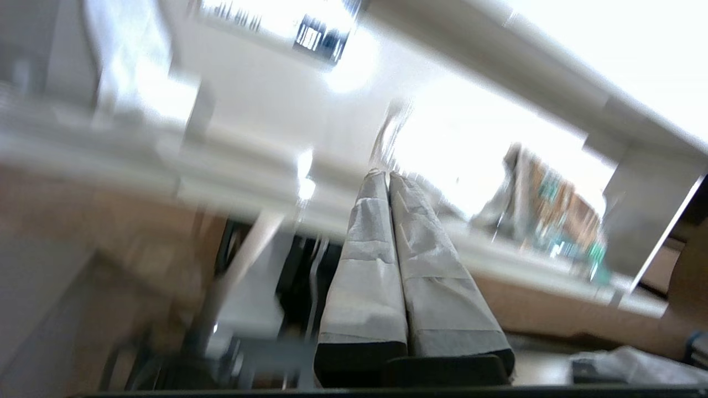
Out of the surface at (510, 293) and the surface at (140, 288), which is closer in?
A. the surface at (140, 288)
B. the surface at (510, 293)
Answer: A. the surface at (140, 288)
distance from the surface at (625, 170) to the surface at (140, 288)?
A. 792 mm
B. 1230 mm
C. 510 mm
Answer: B. 1230 mm
please estimate depth for the surface at (625, 170)
A. 417 mm
B. 216 mm
C. 1554 mm
D. 804 mm
Answer: D. 804 mm
